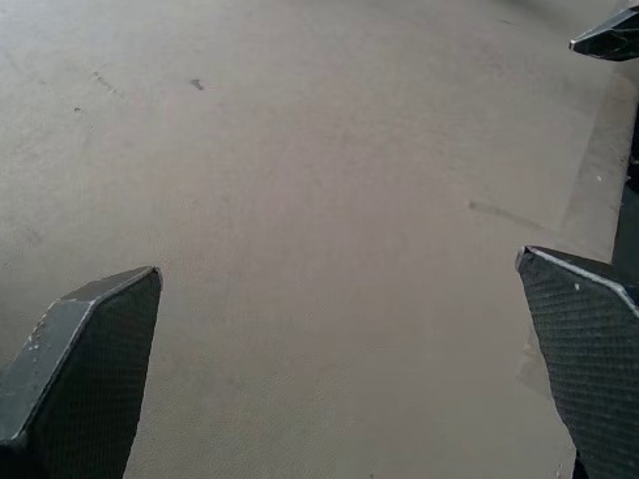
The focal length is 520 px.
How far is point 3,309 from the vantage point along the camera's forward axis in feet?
0.395

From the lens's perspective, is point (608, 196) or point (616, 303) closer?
point (616, 303)

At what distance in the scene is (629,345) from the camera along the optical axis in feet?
0.233

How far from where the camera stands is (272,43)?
25.7 cm

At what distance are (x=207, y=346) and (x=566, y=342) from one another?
0.267ft

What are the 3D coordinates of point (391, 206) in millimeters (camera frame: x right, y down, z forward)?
(26, -12, 191)

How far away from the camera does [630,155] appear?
0.900ft

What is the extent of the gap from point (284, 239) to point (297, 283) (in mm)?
18

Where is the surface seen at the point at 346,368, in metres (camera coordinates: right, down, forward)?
(0.007, 0.034, 0.136)

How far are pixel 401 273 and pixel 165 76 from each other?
12.6cm

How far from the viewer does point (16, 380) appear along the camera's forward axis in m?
0.060

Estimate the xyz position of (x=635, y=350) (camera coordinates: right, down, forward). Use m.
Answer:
(0.042, 0.015, 0.069)

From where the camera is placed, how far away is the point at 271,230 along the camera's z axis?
0.165 m

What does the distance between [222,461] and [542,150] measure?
8.33 inches

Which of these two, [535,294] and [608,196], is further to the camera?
[608,196]

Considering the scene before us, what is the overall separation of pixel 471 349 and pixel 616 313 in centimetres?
8.0

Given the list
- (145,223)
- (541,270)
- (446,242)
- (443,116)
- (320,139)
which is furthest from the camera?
(443,116)

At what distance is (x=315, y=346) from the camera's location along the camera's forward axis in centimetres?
13.8

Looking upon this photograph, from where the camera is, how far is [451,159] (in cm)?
22.6

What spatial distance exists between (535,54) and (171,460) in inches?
13.48

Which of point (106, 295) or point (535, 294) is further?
point (535, 294)

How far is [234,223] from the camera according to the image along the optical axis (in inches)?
6.37

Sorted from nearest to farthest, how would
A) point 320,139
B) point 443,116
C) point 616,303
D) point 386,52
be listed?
1. point 616,303
2. point 320,139
3. point 443,116
4. point 386,52
